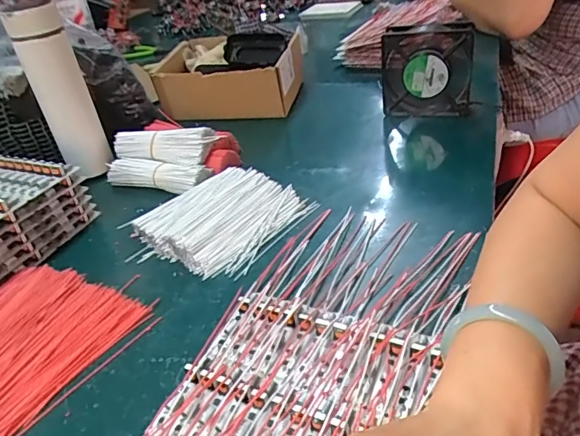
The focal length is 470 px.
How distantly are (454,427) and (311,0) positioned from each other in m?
1.54

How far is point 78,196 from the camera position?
21.57 inches

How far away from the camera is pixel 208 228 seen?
1.613 feet

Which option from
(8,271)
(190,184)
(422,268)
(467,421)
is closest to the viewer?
(467,421)

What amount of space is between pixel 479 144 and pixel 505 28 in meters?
0.45

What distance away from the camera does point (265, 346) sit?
368 millimetres

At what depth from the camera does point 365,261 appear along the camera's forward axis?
444mm

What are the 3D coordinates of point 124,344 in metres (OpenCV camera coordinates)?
(-0.139, 0.107, 0.396)

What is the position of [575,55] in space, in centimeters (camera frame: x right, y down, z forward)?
(60.9, -34.6, 100.2)

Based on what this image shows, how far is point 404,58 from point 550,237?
42.2 cm

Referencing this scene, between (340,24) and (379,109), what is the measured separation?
635 mm

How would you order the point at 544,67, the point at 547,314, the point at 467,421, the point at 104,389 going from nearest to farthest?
the point at 467,421 < the point at 547,314 < the point at 104,389 < the point at 544,67

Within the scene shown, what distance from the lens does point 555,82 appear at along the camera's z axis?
1014mm

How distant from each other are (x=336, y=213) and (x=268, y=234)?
78 millimetres

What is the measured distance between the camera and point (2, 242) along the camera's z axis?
0.47 m

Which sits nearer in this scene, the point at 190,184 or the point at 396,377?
the point at 396,377

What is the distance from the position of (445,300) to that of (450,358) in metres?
0.12

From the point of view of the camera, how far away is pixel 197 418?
1.064ft

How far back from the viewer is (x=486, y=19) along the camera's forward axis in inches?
35.76

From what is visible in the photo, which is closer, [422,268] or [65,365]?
[65,365]

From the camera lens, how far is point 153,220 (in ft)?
1.71

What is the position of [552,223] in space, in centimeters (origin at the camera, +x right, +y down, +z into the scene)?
(18.7, 0.4, 33.4)

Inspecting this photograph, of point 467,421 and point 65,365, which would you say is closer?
point 467,421
